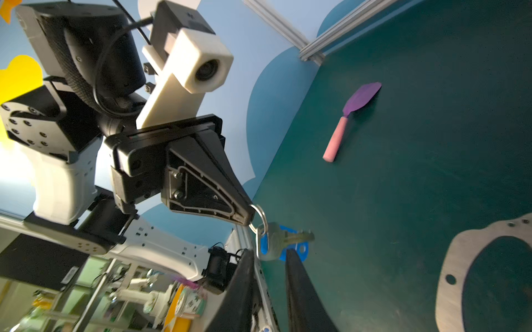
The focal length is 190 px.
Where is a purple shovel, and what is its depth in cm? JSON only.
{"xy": [366, 91], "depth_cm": 43.0}
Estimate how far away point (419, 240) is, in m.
0.231
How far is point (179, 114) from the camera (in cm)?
15.9
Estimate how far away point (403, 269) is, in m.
0.232
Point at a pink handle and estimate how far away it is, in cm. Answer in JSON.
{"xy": [331, 150], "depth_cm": 42.9}
